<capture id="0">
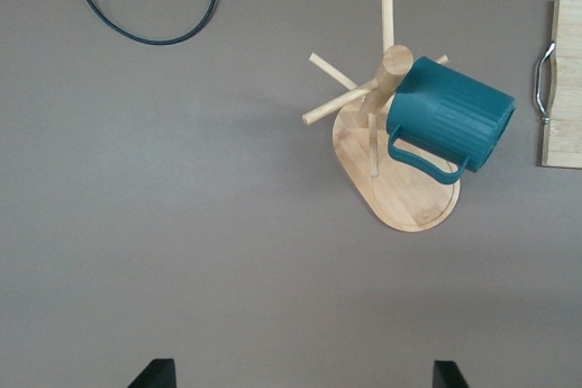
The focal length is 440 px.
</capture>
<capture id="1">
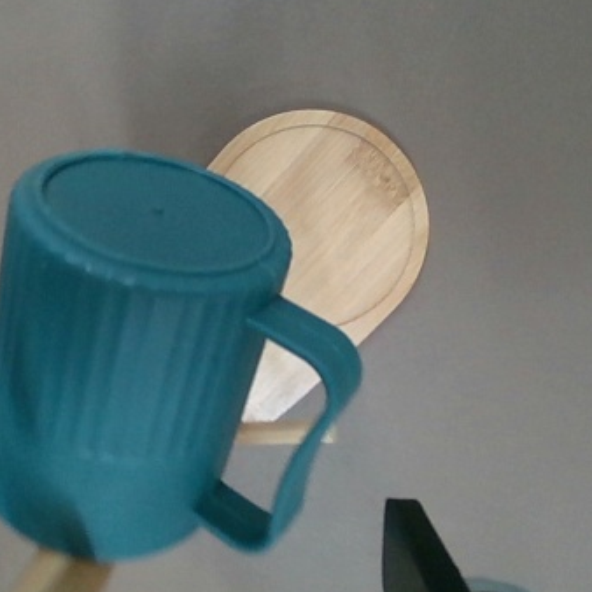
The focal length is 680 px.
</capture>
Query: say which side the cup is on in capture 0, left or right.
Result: Right
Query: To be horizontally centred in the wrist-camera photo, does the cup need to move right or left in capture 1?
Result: Right
